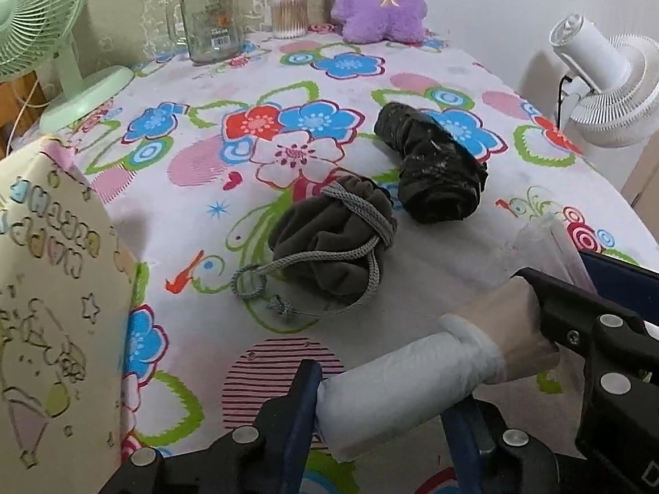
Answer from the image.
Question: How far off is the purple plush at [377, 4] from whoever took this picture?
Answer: The purple plush at [377, 4] appears at a camera distance of 36.1 centimeters.

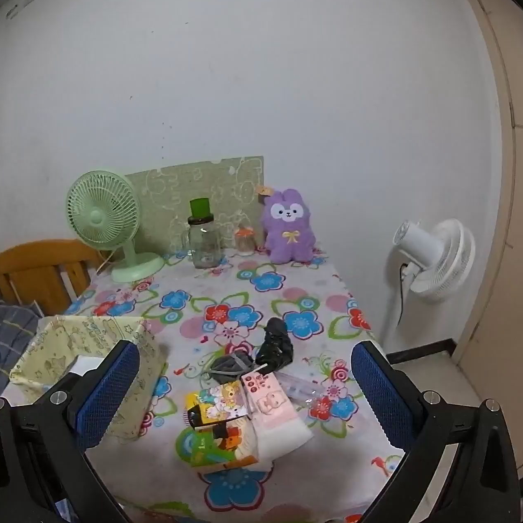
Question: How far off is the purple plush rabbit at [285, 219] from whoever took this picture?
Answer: The purple plush rabbit at [285, 219] appears at a camera distance of 67.1 centimeters.

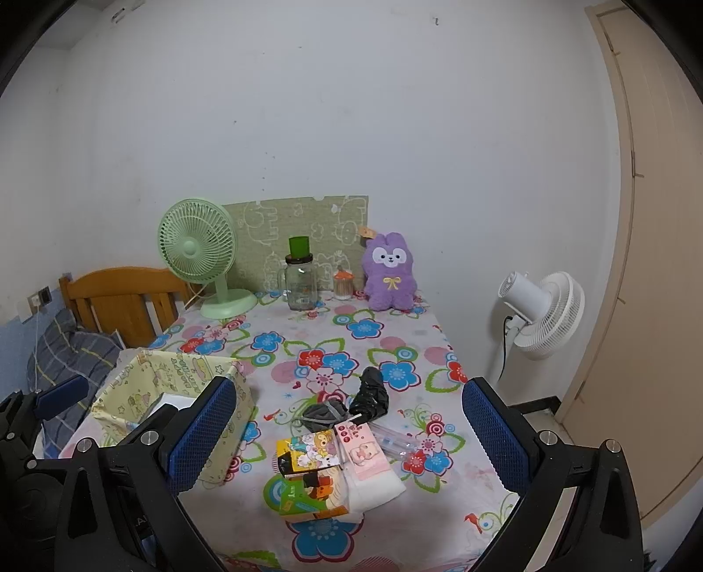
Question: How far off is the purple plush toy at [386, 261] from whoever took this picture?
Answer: The purple plush toy at [386, 261] appears at a camera distance of 69.9 centimeters.

